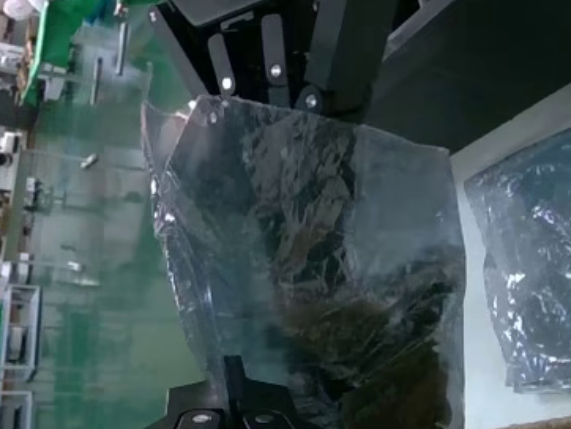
Which has the larger depth value, pixel x=533, y=172 or pixel x=67, y=117?
A. pixel x=533, y=172
B. pixel x=67, y=117

B

Which has the larger depth value, pixel x=27, y=295 or pixel x=163, y=300?
A. pixel x=27, y=295
B. pixel x=163, y=300

A

Which has the larger depth value, pixel x=406, y=44 or pixel x=399, y=133?
A. pixel x=399, y=133
B. pixel x=406, y=44

A

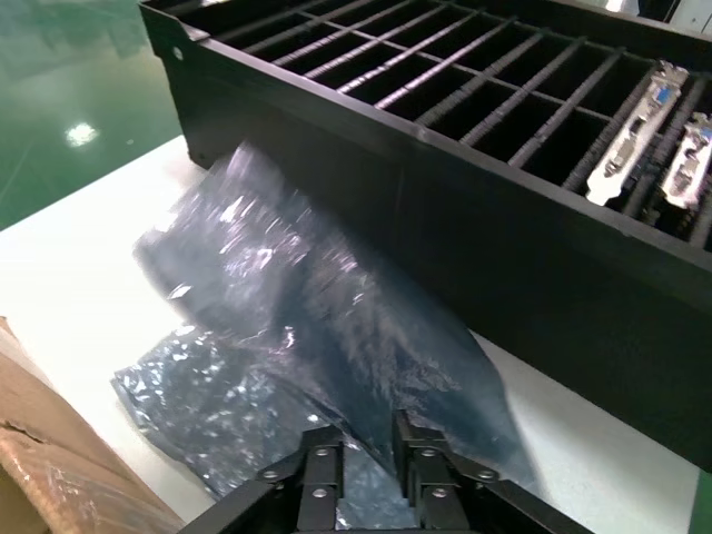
Which has the larger depth value, pixel x=570, y=191 or pixel x=366, y=367?
A. pixel x=366, y=367
B. pixel x=570, y=191

A

Which has the larger depth value, pixel x=425, y=61 or pixel x=441, y=121?
A. pixel x=441, y=121
B. pixel x=425, y=61

B

Which has the larger depth value, pixel x=246, y=245 or pixel x=508, y=244?
A. pixel x=246, y=245
B. pixel x=508, y=244

A

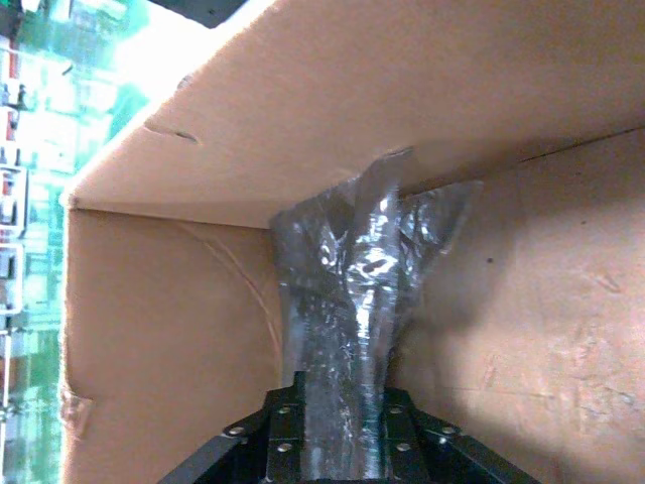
Which has the larger depth value, pixel x=303, y=29 or the box seen at x=181, y=333?
A. the box seen at x=181, y=333
B. pixel x=303, y=29

A

Which has the larger depth value, pixel x=562, y=214 or pixel x=386, y=22?
A. pixel x=386, y=22
B. pixel x=562, y=214

B

